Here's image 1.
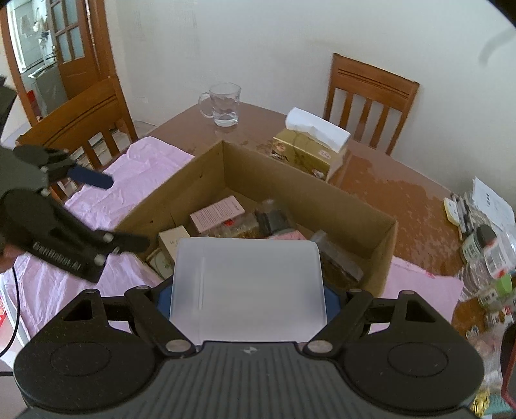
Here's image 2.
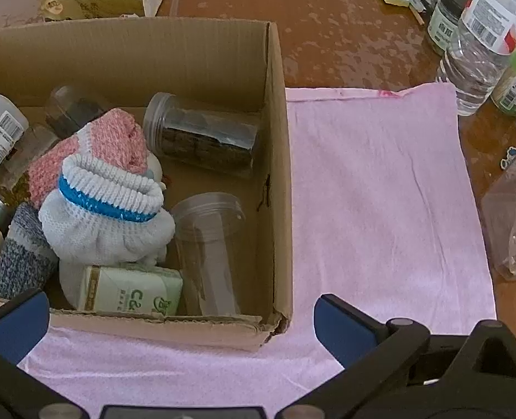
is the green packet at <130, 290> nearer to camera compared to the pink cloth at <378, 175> yes
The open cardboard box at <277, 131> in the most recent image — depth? Roughly 252 mm from the viewpoint.
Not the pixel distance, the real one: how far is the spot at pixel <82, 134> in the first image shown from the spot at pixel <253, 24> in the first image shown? 906 mm or so.
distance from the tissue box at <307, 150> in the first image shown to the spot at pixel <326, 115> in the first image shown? They're about 670 mm apart.
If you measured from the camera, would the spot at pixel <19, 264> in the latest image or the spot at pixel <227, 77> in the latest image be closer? The spot at pixel <19, 264> in the latest image is in front.
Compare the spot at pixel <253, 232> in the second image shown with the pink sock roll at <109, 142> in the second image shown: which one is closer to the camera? The pink sock roll at <109, 142> in the second image shown is closer.
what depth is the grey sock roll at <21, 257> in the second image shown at Around 245 mm.
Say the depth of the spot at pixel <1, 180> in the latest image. Its depth is about 280 mm.
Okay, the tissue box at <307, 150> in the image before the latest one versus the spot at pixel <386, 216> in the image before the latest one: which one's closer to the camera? The nearer one is the spot at pixel <386, 216> in the image before the latest one.
